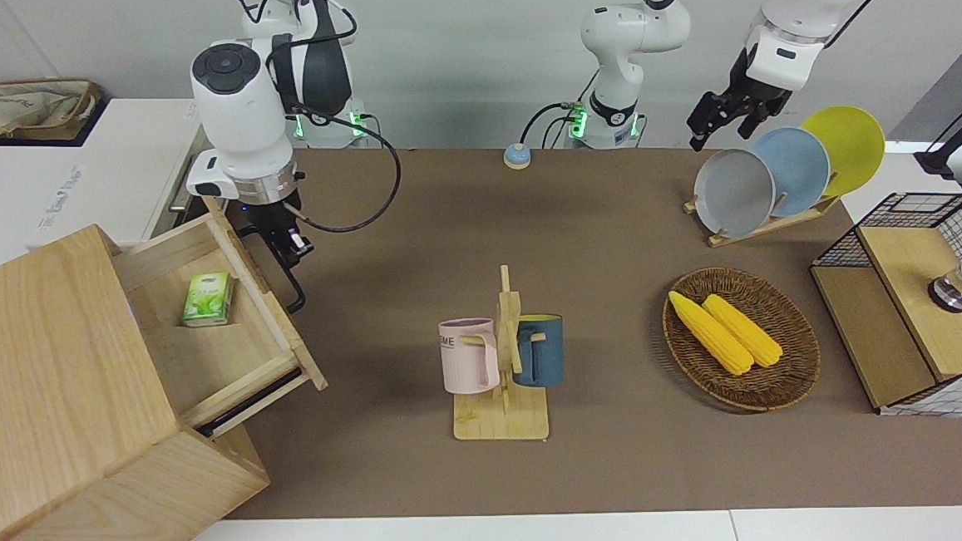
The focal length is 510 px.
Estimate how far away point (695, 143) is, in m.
0.769
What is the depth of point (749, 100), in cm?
71.8
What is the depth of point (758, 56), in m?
0.609
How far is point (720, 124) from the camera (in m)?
0.732
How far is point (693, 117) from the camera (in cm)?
73.6
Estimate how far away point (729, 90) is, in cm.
70.5
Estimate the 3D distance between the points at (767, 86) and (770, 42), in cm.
7.1
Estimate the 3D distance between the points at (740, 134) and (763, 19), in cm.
22.7
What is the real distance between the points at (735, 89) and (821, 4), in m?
0.144
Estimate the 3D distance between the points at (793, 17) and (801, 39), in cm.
2.9
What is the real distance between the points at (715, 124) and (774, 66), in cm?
14.1
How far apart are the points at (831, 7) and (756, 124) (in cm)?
22.9
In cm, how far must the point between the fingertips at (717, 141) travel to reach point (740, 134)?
4.3
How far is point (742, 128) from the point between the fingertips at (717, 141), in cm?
4.5
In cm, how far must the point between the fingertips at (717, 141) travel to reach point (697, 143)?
5.7
